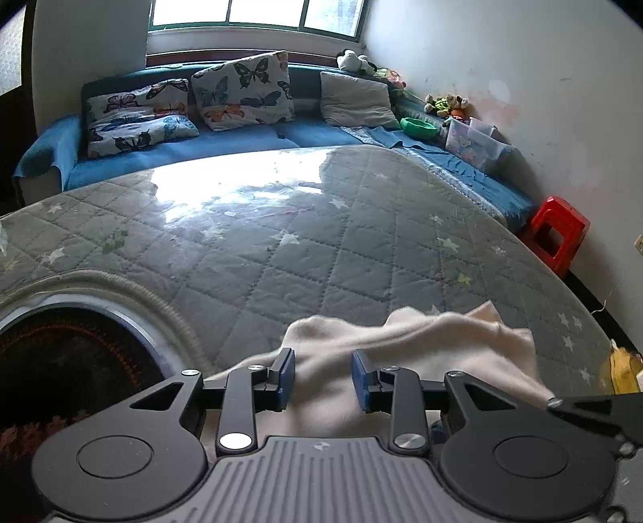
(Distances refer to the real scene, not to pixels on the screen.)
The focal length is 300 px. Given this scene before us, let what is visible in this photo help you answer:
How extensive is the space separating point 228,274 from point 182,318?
0.058m

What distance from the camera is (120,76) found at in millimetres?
1098

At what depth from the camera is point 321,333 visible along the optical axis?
7.47 inches

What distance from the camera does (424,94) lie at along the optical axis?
206.1cm

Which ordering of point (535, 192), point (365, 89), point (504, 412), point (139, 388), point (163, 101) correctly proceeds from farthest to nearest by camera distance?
point (365, 89) → point (535, 192) → point (163, 101) → point (139, 388) → point (504, 412)

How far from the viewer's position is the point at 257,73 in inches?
57.64

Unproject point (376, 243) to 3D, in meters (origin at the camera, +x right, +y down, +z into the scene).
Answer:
(0.057, -0.043, 0.314)

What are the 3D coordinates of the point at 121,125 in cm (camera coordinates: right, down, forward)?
(-103.9, -81.0, 111.5)

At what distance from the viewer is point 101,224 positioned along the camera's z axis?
263 mm

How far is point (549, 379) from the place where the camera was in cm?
21.6

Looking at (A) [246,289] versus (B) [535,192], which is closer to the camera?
(A) [246,289]

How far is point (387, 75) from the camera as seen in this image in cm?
208.4

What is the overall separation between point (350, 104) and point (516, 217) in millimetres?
1357

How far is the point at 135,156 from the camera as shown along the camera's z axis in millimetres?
1077

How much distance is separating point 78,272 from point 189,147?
4.096ft

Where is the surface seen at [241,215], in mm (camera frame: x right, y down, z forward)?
(-88, -74, 309)

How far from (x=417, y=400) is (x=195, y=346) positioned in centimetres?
16.1

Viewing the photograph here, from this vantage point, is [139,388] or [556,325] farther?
[556,325]

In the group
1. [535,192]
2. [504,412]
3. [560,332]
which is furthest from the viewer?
[535,192]

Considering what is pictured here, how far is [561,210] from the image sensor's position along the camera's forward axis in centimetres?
121.2

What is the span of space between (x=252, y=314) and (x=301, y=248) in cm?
9.2

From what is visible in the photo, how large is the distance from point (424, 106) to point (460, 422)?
8.215 ft

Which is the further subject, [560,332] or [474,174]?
[474,174]
